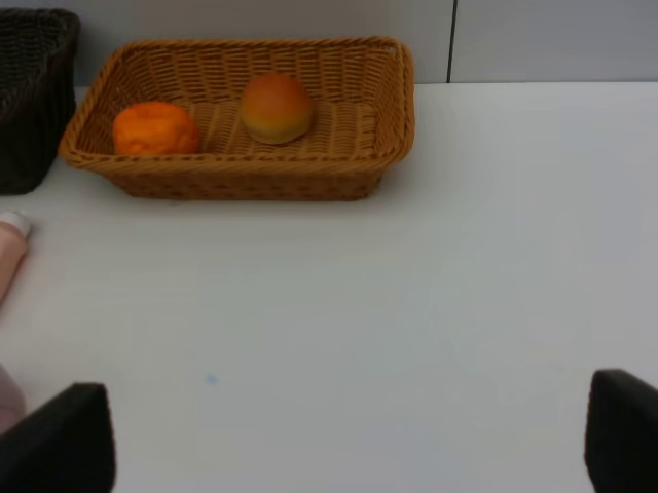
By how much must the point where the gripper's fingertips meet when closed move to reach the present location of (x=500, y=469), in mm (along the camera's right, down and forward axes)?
(99, 100, 254)

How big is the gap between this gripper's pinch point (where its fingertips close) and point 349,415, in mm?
295

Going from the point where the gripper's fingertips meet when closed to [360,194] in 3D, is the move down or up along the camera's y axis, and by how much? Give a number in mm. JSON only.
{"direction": "up", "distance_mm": 80}

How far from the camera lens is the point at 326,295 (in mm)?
473

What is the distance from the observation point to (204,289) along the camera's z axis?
1.594ft

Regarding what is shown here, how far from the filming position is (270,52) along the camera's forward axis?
23.89 inches

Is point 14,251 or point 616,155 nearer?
point 14,251

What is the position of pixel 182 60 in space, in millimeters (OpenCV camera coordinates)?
(-143, -190, 617)

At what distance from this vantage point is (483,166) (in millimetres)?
562

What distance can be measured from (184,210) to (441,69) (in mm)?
302

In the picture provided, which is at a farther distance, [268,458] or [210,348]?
[210,348]

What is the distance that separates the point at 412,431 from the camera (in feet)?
1.291

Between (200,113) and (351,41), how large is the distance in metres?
0.167

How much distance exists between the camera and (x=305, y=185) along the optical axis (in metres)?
0.516

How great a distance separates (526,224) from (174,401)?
1.008 ft

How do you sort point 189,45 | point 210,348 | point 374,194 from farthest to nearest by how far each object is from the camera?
point 189,45 > point 374,194 > point 210,348

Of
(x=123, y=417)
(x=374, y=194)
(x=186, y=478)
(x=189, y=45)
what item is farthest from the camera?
(x=189, y=45)

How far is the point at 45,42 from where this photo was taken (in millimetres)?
615

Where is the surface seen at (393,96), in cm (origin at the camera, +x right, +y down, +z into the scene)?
(6.0, -14.2, 56.5)

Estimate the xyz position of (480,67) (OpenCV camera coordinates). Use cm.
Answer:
(15.7, -18.9, 63.8)

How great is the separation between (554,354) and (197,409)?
244 millimetres

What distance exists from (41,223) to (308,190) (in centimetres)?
23.8

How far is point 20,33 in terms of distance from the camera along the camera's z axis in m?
0.616

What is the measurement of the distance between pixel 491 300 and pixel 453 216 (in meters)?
0.092

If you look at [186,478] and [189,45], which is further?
[189,45]

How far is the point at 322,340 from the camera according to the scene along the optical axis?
0.445m

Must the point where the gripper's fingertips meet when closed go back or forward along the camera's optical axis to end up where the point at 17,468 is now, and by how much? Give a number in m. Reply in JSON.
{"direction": "back", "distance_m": 0.033}
